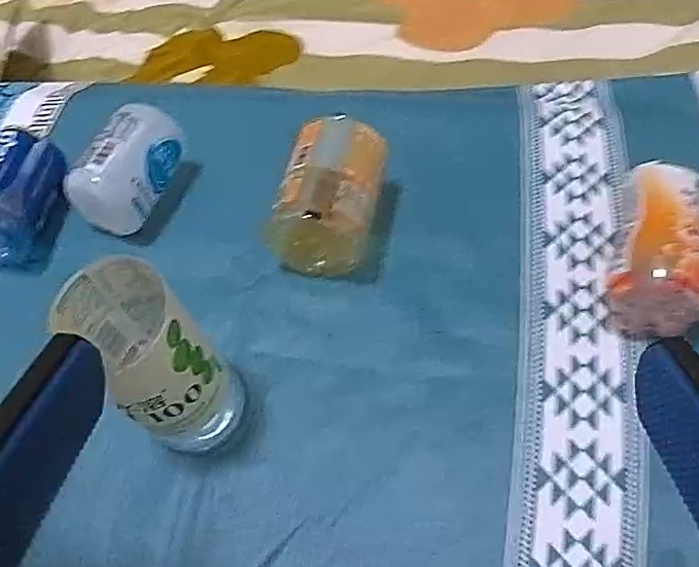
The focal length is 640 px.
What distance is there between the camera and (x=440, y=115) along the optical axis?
44.4cm

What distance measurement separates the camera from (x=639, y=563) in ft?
0.900

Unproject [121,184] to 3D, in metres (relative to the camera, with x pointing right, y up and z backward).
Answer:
(-0.146, 0.059, -0.384)

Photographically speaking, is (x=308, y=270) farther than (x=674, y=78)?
No

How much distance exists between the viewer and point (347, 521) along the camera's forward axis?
31.1cm

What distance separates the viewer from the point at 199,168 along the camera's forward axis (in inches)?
17.55

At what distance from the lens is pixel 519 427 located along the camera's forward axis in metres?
0.323

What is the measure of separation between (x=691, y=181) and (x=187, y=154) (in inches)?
13.64

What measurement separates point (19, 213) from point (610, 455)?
0.394 m

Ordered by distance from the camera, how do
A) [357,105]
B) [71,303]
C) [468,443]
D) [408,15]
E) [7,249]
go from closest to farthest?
[71,303] → [468,443] → [7,249] → [357,105] → [408,15]

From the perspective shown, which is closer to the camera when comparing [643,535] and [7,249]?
[643,535]

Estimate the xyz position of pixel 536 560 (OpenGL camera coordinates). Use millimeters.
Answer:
(91, -142, -287)

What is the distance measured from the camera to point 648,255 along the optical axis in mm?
303

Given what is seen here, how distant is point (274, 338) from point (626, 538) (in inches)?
8.88

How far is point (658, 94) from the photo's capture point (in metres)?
0.427

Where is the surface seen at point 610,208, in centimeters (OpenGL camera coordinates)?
(16.8, 4.4, -38.2)

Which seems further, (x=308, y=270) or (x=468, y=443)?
(x=308, y=270)

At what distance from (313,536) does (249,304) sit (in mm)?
147

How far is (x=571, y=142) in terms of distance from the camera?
1.355ft

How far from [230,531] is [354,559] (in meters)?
0.066

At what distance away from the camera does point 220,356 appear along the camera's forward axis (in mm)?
337

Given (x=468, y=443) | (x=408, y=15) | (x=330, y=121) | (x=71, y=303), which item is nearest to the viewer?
(x=71, y=303)

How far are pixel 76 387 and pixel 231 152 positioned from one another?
36.5 centimetres
